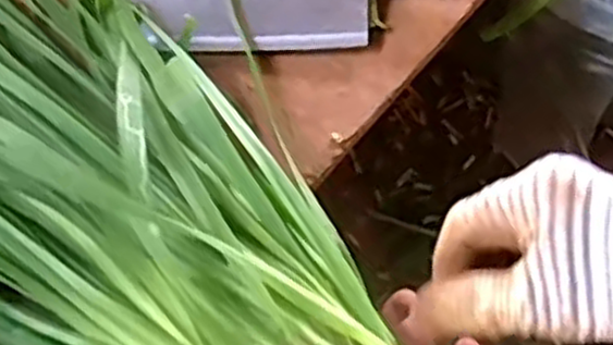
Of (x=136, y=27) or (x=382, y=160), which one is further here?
(x=382, y=160)

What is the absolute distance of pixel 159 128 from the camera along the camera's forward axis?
42.6cm

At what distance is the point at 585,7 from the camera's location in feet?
1.899

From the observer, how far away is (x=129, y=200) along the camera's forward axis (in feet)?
1.277

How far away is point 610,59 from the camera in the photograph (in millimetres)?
590

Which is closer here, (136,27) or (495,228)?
(495,228)

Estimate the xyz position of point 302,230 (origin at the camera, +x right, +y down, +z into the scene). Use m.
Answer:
(-0.002, 0.027, 0.399)

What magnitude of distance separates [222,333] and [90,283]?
0.071 meters

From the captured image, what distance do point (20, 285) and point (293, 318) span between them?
0.459 ft

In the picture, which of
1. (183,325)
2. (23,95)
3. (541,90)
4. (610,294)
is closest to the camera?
(610,294)

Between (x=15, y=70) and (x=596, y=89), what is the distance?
410 millimetres

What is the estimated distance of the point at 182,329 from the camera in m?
0.385

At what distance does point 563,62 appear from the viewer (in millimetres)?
624

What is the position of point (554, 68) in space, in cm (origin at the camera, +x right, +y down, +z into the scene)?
(19.1, -8.0, 62.7)

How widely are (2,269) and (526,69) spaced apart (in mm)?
404

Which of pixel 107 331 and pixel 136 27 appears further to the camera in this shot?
pixel 136 27

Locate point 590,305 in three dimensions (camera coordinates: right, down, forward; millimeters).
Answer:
(108, 50, 315)

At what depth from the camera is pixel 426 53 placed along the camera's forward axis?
0.494 meters

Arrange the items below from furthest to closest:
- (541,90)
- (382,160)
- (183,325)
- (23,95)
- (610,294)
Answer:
1. (382,160)
2. (541,90)
3. (23,95)
4. (183,325)
5. (610,294)

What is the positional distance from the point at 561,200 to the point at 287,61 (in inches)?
8.51

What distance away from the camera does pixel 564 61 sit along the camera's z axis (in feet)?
2.047

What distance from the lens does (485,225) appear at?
1.110ft

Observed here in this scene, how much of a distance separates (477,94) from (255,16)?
458 mm
